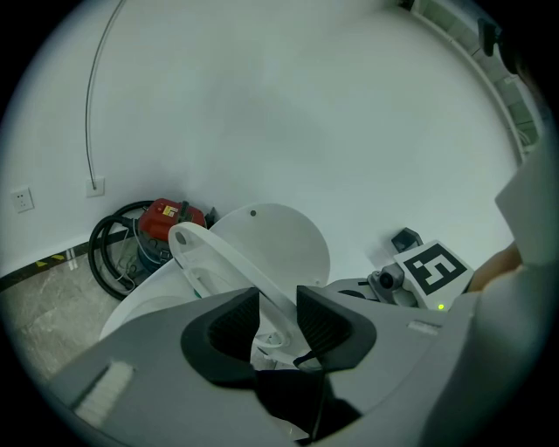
Can you estimate how far the red vacuum located at x=167, y=217 is from the spot at pixel x=362, y=213?
(a) 42.3cm (b) 10.6cm (c) 84.3cm (d) 21.2cm
=> (c) 84.3cm
Which is the more faraway one, the red vacuum located at x=167, y=217 or the lid located at x=280, y=241?
(a) the red vacuum (b) the lid
=> (a) the red vacuum
please estimate depth for the spot at pixel x=224, y=173
(a) 69.4cm (b) 34.9cm
=> (a) 69.4cm
Of the spot at pixel x=263, y=223 and the spot at pixel x=376, y=239, which lies nearer to the camera?
(a) the spot at pixel x=376, y=239 (b) the spot at pixel x=263, y=223
=> (b) the spot at pixel x=263, y=223
